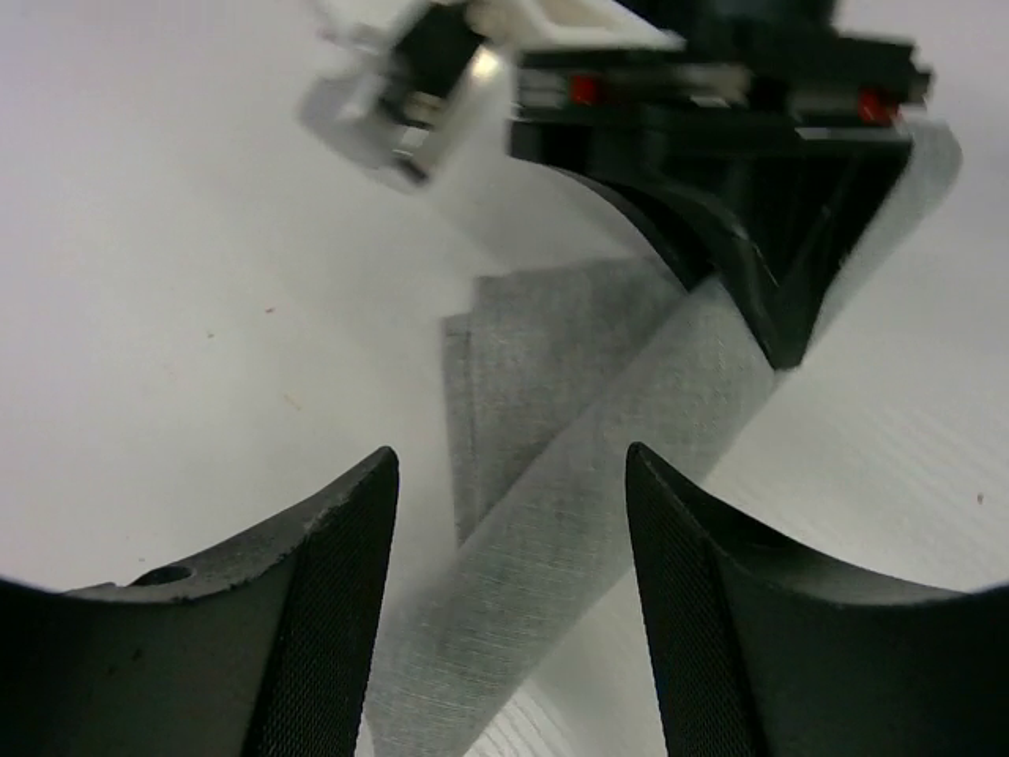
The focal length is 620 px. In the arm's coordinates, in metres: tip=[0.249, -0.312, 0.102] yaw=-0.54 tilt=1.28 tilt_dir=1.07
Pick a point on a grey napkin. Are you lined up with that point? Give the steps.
Grey napkin: at (547, 551)
Going straight down, the gripper lands at: (531, 505)
Offset right in the picture ≈ 0.005 m
Offset up in the picture ≈ -0.014 m
Picture right, in the arm's axes = (cos(yaw), sin(yaw)) = (cos(-0.54), sin(-0.54)) = (0.858, -0.514)
Picture up, in the arm's axes = (-sin(yaw), cos(yaw)) = (0.514, 0.858)
Move = offset right * picture right + offset up * picture up = 0.005 * (0.858, -0.514) + (-0.014) * (0.514, 0.858) = (-0.003, -0.015) m
Goal = tip + move = (0.249, -0.312) + (-0.003, -0.015) = (0.246, -0.327) m
Length of the move = sqrt((-0.003)^2 + (-0.015)^2) = 0.015 m
Lined up (within 0.02 m)? 0.015 < 0.02, so yes
